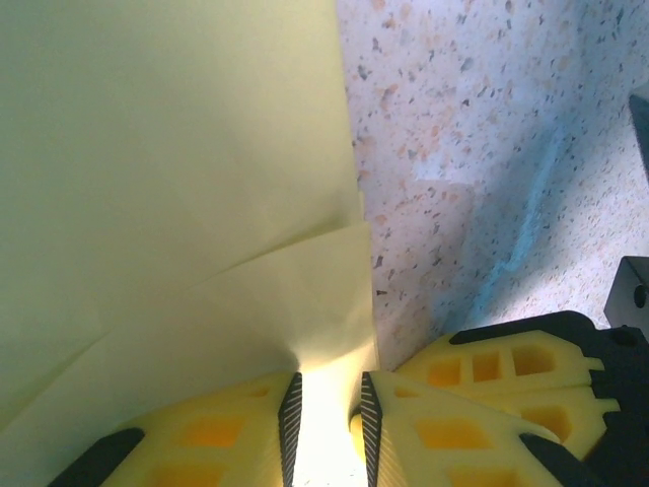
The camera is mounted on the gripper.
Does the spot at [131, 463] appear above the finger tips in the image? No.
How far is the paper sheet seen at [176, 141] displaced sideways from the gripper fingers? Left: 21 mm.
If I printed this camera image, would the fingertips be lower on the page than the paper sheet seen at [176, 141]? Yes.
